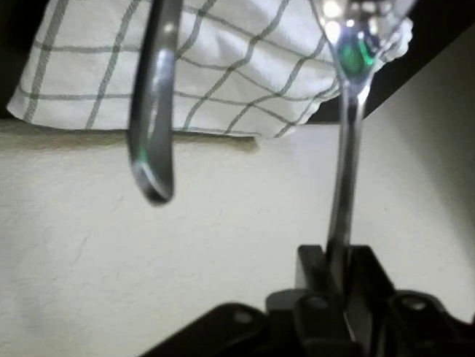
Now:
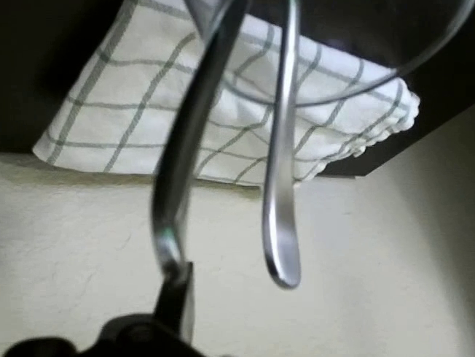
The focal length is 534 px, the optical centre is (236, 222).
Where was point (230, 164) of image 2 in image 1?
[219, 112]
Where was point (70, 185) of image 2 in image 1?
[54, 149]
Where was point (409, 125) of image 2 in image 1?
[403, 51]
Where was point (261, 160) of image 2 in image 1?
[252, 105]
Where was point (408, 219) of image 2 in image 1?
[411, 161]
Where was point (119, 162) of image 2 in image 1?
[100, 116]
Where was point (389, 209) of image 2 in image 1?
[391, 153]
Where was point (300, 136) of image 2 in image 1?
[289, 71]
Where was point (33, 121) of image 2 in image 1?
[5, 78]
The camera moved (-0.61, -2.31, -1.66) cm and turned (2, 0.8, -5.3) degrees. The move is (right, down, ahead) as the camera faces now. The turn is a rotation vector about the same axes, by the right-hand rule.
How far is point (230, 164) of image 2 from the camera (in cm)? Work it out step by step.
Same point in image 1: (219, 112)
Lens distortion: small
Corrected for the turn = (219, 112) rotated by (-2, -0.8, 5.3) degrees = (221, 130)
Parallax in y = 130 − 164 = -34 px
Pixels from centre = 130 − 222 = -92 px
Depth = (focal length × move down − pixels from centre × move ahead) ÷ parallax = (534 × (-2.31) − (-92) × (-1.66)) ÷ (-34) = (-1233.54 − 152.72) ÷ (-34) = -1386.26 ÷ (-34) = 40.8 cm
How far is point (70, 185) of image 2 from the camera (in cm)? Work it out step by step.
Same point in image 1: (54, 149)
Lens distortion: small
Corrected for the turn = (54, 149) rotated by (-2, -0.8, 5.3) degrees = (53, 151)
Parallax in y = 151 − 185 = -34 px
Pixels from centre = 151 − 222 = -71 px
Depth = (focal length × move down − pixels from centre × move ahead) ÷ parallax = (534 × (-2.31) − (-71) × (-1.66)) ÷ (-34) = (-1233.54 − 117.86) ÷ (-34) = -1351.4 ÷ (-34) = 39.7 cm
